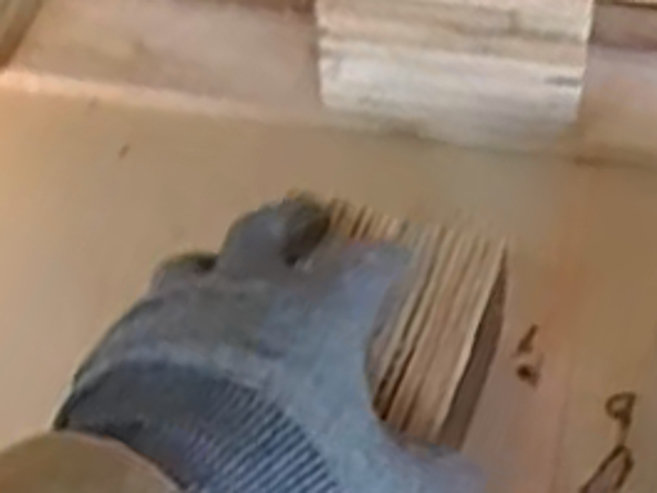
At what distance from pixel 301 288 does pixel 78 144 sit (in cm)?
23.5

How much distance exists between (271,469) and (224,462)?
14 millimetres

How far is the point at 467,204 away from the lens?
0.64 m

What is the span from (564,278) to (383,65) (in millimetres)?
123

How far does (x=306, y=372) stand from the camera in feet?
1.44

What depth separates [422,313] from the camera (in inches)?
21.17

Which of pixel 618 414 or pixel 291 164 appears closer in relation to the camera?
pixel 618 414

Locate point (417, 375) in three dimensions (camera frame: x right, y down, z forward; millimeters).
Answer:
(33, 46, 519)

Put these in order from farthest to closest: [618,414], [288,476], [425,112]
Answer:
[425,112] → [618,414] → [288,476]

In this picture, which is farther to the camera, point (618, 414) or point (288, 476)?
point (618, 414)

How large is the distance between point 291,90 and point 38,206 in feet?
0.41

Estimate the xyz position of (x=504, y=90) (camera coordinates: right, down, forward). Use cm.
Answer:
(7.9, -7.0, 62.8)

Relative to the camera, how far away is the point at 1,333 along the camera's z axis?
625 millimetres

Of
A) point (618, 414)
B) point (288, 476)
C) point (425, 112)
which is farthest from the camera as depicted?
point (425, 112)

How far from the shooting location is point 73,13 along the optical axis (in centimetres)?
70.9

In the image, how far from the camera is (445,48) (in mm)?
614

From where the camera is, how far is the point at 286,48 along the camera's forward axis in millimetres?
690

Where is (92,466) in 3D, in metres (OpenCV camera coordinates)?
(-0.060, 0.057, 0.388)

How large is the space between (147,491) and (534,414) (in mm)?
236

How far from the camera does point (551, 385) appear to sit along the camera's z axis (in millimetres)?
586

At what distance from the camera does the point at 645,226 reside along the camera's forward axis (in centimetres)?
62.8

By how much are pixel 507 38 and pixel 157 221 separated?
0.18 m
